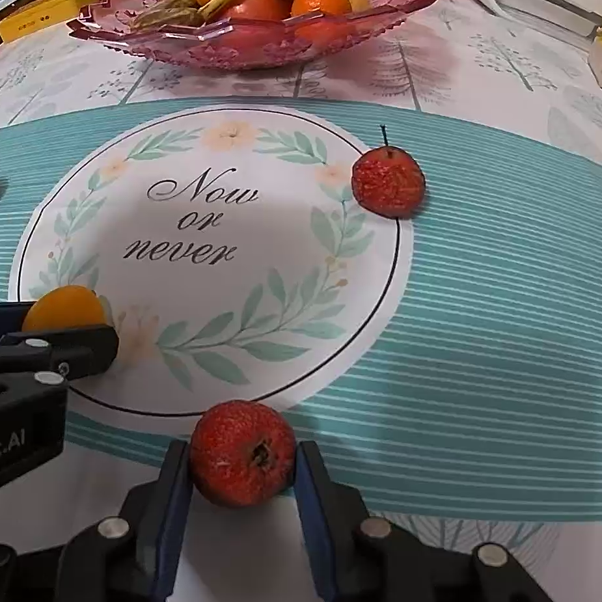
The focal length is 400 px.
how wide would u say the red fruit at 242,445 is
Around 0.031 m, I'd say.
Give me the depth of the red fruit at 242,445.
0.106 m from the camera.
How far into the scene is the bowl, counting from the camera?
I'd estimate 0.163 m.
